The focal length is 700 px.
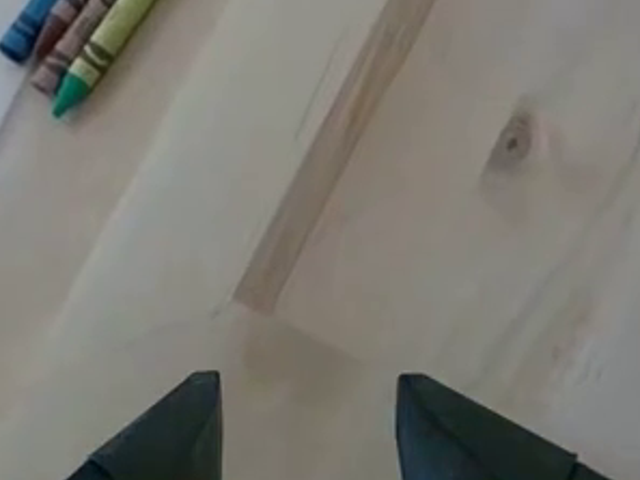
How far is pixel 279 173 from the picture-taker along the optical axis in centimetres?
19.2

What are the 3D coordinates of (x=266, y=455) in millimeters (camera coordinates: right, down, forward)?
(-14, 54, 172)

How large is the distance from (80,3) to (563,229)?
0.153 m

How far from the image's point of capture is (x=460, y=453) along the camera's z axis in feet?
0.267

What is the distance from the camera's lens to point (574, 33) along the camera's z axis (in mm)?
191

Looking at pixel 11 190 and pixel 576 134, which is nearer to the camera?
pixel 576 134

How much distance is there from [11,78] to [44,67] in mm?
15

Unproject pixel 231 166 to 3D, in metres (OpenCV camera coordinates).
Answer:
(-0.025, -0.020, 0.195)

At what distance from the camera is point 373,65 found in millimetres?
197

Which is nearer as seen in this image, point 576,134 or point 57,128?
point 576,134

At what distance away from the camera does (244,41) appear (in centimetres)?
20.5

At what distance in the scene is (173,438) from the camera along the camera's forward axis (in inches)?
3.09

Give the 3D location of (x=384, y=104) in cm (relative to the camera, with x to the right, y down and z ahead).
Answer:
(1.7, -3.6, 19.3)

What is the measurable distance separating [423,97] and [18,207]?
4.76 inches

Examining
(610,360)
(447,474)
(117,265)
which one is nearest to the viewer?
(447,474)

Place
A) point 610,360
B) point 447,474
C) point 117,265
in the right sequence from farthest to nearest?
point 117,265, point 610,360, point 447,474

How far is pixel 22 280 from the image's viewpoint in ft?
0.639

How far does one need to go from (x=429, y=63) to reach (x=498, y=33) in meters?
0.019

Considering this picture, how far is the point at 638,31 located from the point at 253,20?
10.2 centimetres

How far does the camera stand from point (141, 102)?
205 mm

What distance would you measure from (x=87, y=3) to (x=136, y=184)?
0.061 metres

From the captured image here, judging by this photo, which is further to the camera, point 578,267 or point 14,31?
point 14,31

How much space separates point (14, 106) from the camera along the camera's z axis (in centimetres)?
21.1
